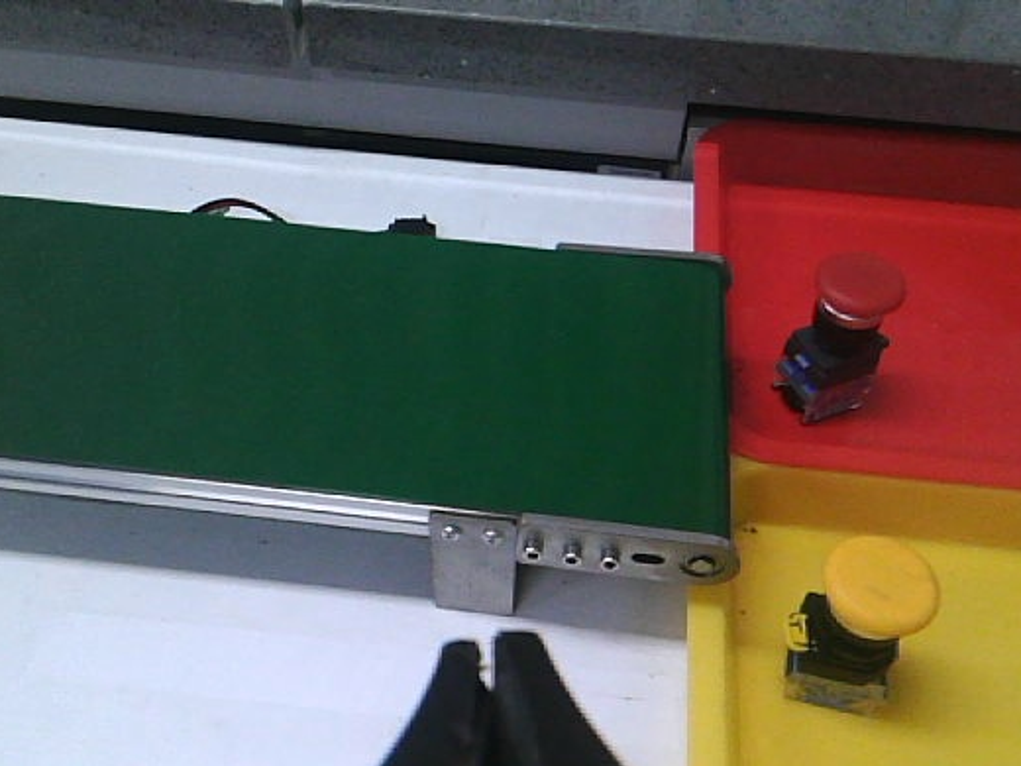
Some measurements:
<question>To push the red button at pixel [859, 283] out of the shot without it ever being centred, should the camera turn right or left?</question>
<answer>Left</answer>
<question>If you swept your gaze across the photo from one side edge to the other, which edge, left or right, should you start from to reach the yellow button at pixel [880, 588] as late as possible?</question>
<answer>Left</answer>
